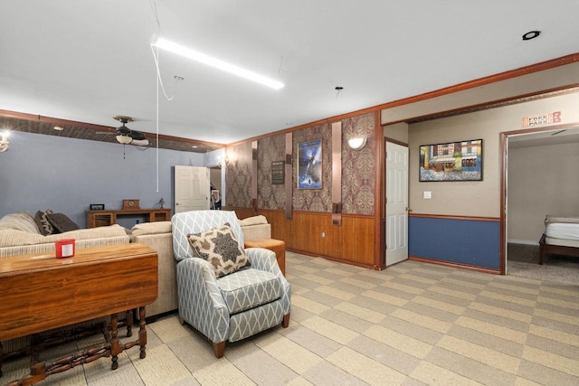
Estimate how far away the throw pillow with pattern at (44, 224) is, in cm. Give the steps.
Opposite edges: (45, 209), (45, 235)
Real span ≈ 34.1 cm
Span in the image = 235 − 209 = 26 px
Focal length ≈ 270 px
Depth = focal length × real span / span in the image = 270 × 34.1 / 26 = 354.1 cm
